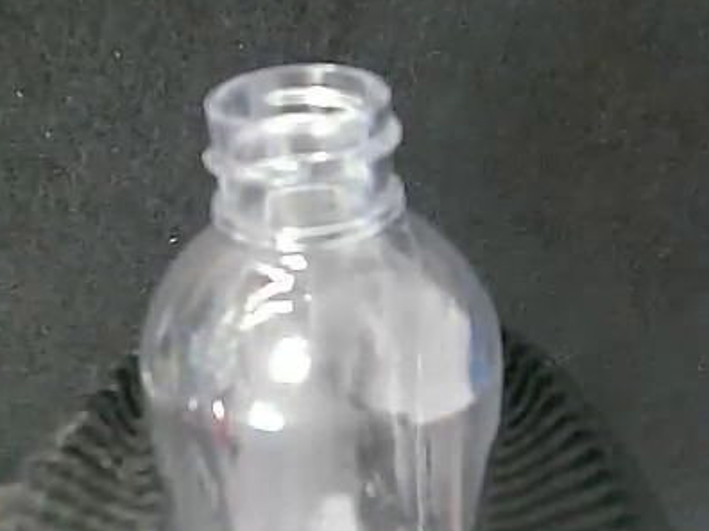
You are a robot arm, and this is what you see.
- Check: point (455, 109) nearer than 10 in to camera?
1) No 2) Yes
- 2
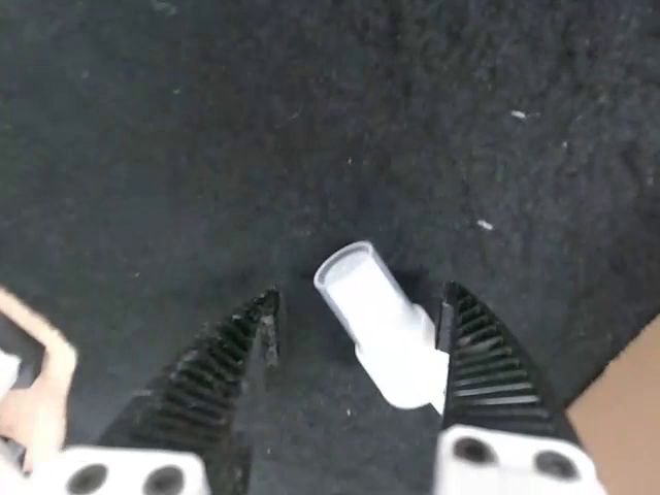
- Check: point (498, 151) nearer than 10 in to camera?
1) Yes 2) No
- 1
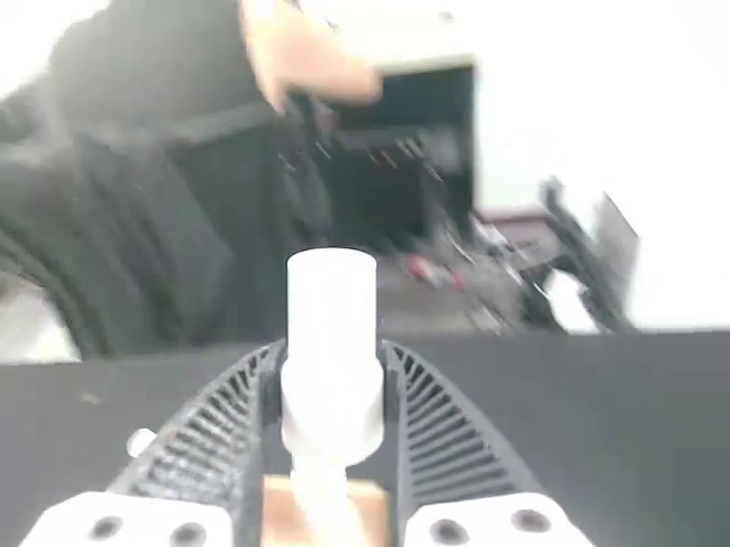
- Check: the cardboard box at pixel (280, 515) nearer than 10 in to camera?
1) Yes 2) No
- 2
